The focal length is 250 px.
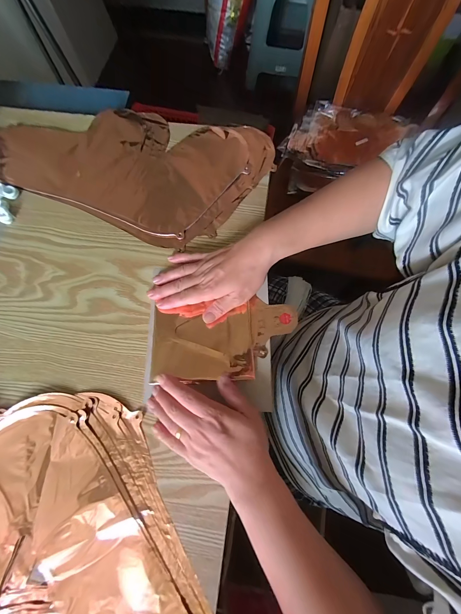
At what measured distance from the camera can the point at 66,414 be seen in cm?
31.0

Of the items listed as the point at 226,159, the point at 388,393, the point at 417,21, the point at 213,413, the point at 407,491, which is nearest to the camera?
the point at 407,491

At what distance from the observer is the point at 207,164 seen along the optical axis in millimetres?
416

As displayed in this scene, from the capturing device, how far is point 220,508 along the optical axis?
283mm

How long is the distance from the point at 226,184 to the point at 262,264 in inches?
7.38

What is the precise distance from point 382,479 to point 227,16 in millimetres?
2300

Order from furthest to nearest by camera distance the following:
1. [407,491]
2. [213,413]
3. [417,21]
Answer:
[417,21] → [213,413] → [407,491]

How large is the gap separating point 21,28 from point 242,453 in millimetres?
1381

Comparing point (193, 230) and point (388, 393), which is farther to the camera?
point (193, 230)

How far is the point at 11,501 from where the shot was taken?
0.938 feet

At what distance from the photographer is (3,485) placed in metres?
0.290

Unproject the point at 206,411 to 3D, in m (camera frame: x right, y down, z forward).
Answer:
(-0.026, 0.114, 0.268)

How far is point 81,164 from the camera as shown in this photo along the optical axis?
41.0 cm

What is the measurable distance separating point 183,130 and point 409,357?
471mm

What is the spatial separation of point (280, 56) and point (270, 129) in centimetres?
111.2

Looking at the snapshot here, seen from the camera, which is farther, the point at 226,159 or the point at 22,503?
the point at 226,159

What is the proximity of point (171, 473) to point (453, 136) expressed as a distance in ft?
1.559

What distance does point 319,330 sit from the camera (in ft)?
1.352

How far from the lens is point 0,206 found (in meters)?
0.389

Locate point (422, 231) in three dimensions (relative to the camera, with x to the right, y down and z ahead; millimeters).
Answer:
(207, -82, 274)

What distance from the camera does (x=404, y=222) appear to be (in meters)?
0.288

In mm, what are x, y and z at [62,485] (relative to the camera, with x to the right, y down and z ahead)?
(-199, 211, 287)
